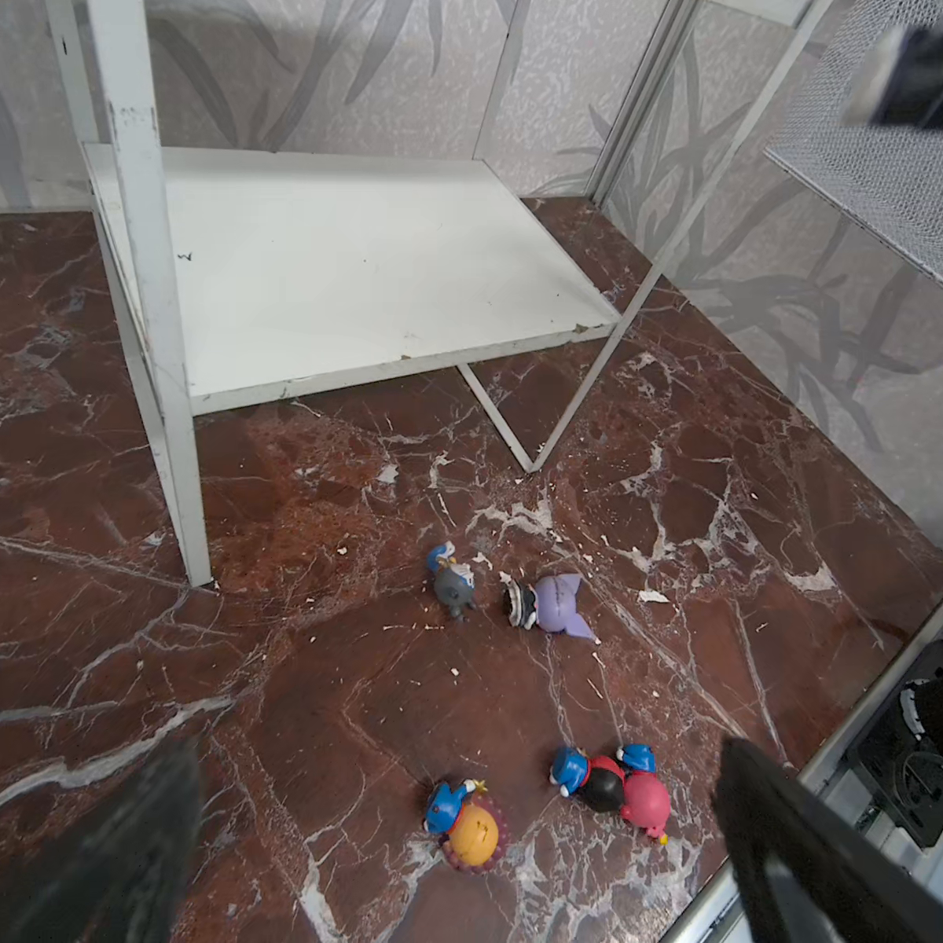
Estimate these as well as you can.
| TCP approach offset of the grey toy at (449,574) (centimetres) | 24.2 |
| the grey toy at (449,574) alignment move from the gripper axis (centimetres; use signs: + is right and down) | [-0.4, 14.2] |
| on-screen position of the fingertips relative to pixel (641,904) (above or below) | above |
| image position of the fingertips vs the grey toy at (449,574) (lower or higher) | lower |
